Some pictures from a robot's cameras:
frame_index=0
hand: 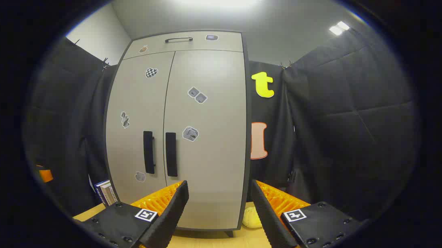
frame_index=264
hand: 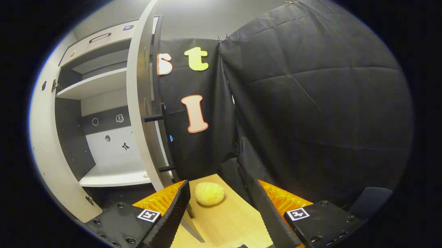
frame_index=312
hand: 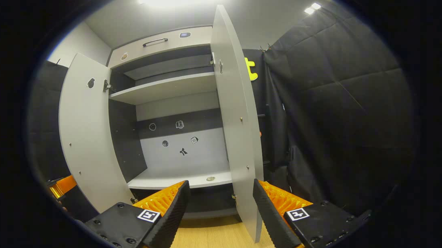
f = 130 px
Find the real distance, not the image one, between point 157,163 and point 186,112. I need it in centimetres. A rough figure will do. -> 41 centimeters
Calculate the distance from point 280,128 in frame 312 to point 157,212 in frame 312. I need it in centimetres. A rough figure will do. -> 108 centimeters
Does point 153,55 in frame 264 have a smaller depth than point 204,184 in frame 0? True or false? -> true
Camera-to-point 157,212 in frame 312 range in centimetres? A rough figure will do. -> 6 centimeters
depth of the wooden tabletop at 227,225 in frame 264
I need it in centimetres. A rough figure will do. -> 43 centimeters
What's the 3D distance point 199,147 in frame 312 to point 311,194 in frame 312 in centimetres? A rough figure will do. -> 96 centimeters
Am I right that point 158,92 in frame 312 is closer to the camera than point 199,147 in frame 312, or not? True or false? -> true
